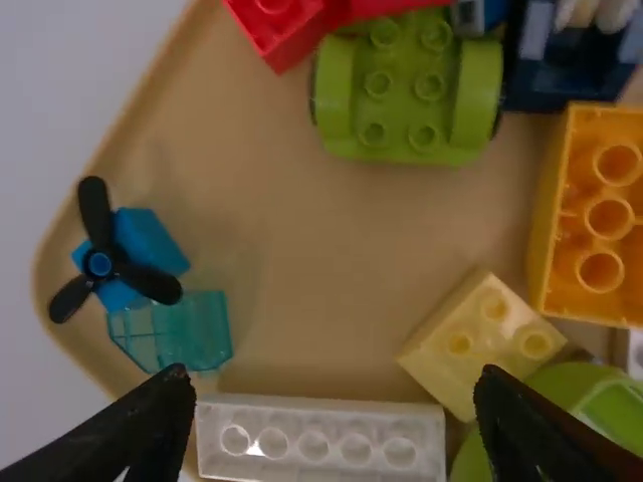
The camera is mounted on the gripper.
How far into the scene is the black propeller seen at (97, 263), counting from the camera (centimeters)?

15.0 centimeters or so.

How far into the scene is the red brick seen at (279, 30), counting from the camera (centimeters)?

14.0 centimeters or so.

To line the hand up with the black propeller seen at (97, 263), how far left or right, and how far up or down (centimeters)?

9.0 centimeters left and 0.0 centimeters up, then it's aligned.

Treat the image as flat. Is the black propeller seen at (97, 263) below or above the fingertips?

In the image, the black propeller seen at (97, 263) is above the fingertips.

